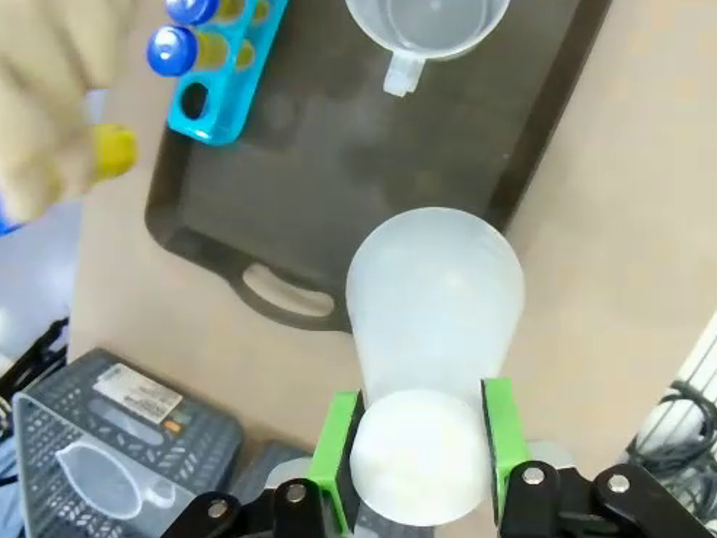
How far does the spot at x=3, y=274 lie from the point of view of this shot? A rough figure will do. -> 1.75 m
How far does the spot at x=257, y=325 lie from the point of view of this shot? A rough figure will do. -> 0.49 m
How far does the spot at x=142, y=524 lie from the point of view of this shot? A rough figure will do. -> 0.64 m
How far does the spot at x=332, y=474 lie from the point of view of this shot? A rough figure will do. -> 0.11 m
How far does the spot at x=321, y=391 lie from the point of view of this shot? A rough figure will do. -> 0.51 m
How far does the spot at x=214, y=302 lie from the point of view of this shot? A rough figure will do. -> 0.49 m
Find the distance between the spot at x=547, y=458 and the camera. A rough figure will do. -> 0.11 m
